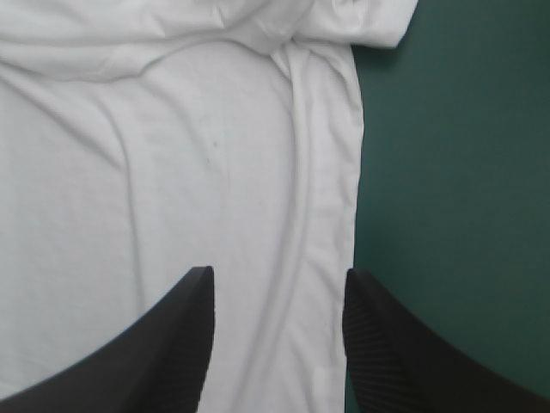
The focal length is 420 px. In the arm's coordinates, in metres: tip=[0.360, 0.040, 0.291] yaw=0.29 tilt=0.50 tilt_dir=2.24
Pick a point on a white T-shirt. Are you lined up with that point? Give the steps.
White T-shirt: at (180, 135)
Where the gripper would land: (327, 258)
Offset right in the picture ≈ -0.123 m
Offset up in the picture ≈ 0.097 m
Picture right, in the arm's axes = (cos(yaw), sin(yaw)) = (cos(0.29), sin(0.29)) = (0.958, 0.286)
Picture up, in the arm's axes = (-sin(yaw), cos(yaw)) = (-0.286, 0.958)
Move = offset right × picture right + offset up × picture up = -0.123 × (0.958, 0.286) + 0.097 × (-0.286, 0.958) = (-0.146, 0.058) m
Goal = tip + move = (0.360, 0.040) + (-0.146, 0.058) = (0.214, 0.098) m
Length of the move = √((-0.146)² + 0.058²) = 0.157 m
Lined up (within 0.02 m)? 0.157 ≥ 0.02, so no
